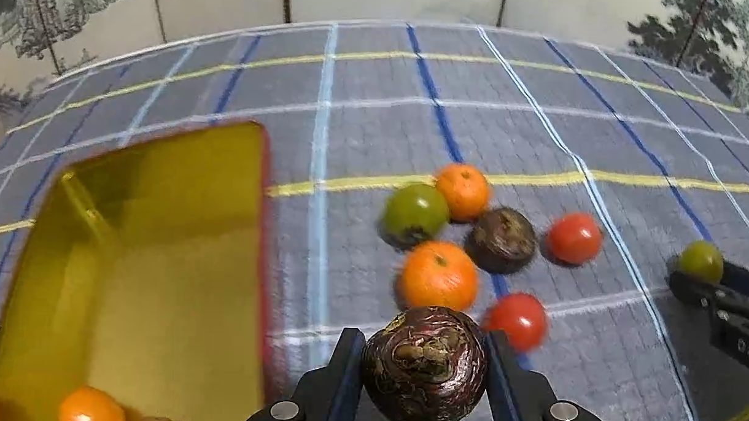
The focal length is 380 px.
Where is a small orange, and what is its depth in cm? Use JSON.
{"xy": [439, 275], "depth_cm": 17.8}
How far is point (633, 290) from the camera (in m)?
0.217
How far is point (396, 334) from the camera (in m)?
0.106
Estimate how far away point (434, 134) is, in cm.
29.6
